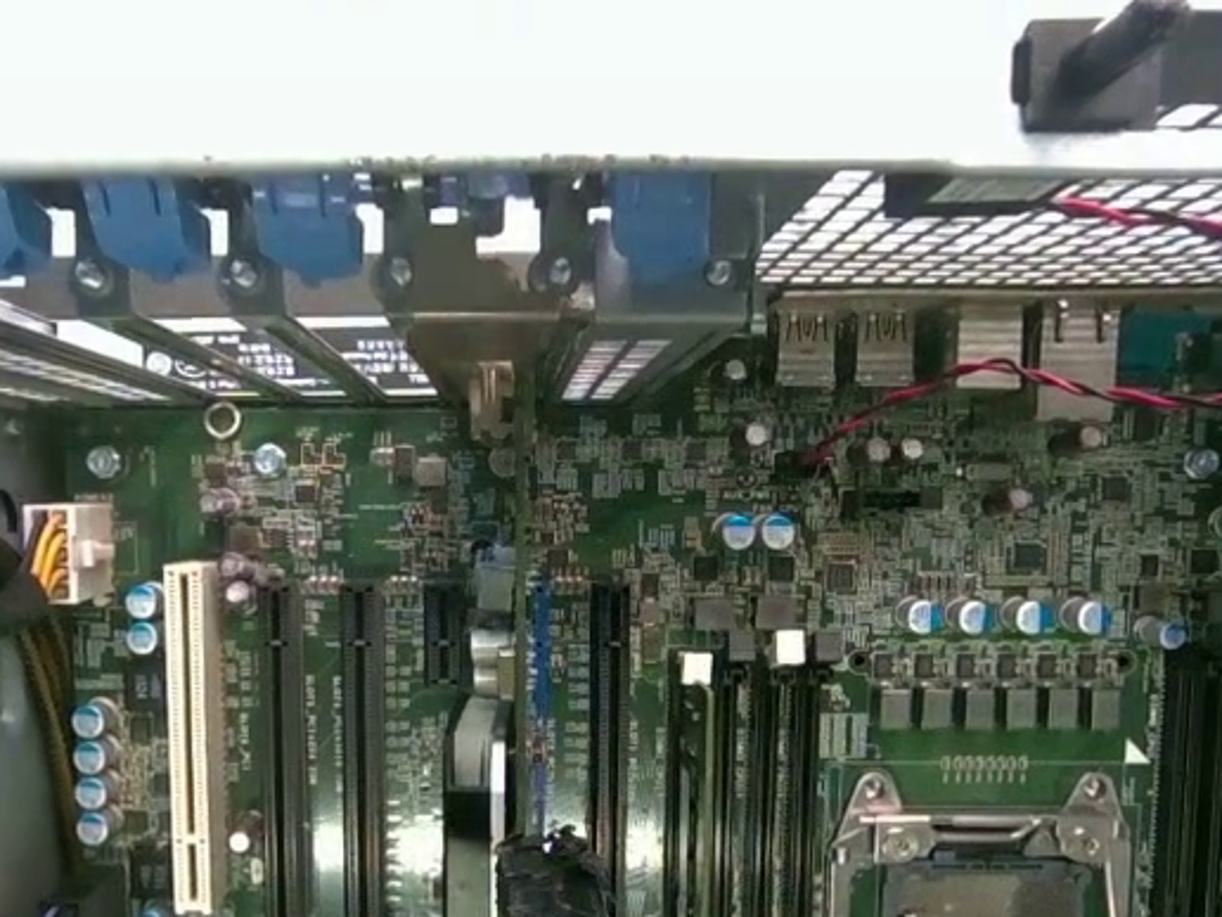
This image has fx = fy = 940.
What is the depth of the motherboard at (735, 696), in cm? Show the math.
Actual size ~ 27.4 cm
Edge pixels: (78, 662), (1163, 719)
Size in the image = sqrt((1163 - 78)**2 + (719 - 662)**2) = 1086 px
Distance from the camera = focal length * actual size / size in the image = 940 * 27.4 / 1086 = 23.7 cm
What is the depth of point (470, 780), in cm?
16.6
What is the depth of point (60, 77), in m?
0.08
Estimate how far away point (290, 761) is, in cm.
23.5
